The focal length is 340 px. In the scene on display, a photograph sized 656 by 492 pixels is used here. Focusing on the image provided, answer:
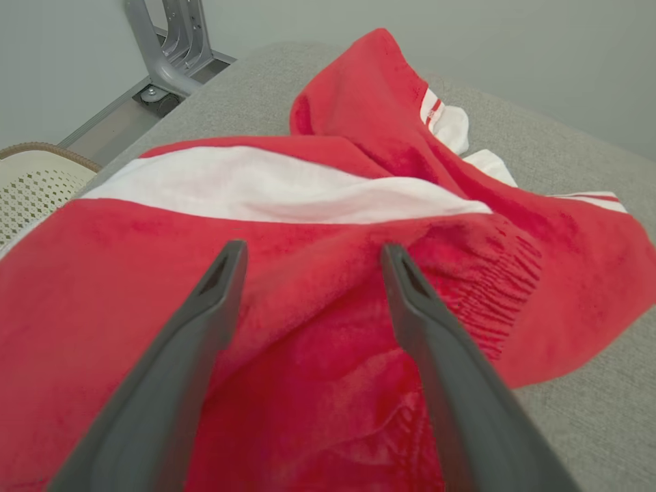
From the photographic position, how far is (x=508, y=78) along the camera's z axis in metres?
0.499

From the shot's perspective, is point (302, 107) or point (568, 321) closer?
point (568, 321)

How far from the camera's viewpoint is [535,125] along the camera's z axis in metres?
0.251

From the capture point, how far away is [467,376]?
0.069m

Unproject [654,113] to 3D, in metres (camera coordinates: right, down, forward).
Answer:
(0.447, -0.181, 0.459)

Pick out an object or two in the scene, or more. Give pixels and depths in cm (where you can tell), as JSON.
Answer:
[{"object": "caster", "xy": [161, 104], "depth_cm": 68.9}, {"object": "red cloth", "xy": [311, 329]}]

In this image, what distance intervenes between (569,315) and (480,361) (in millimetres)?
90

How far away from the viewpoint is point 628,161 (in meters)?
0.243

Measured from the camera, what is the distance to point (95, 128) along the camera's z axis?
64.6 centimetres

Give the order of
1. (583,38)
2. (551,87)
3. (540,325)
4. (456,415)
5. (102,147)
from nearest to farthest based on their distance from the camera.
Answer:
(456,415) → (540,325) → (583,38) → (551,87) → (102,147)

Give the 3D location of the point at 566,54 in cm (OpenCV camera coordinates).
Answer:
(31.8, -25.6, 44.7)

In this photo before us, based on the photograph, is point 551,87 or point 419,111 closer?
point 419,111

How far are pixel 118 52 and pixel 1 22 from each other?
0.655 ft

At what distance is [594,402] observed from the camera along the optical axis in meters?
0.153

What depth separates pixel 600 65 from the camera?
17.36 inches

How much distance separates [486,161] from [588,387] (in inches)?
4.78

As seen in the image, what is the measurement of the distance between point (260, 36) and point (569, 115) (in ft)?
1.768

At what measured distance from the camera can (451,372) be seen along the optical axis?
7.0 cm
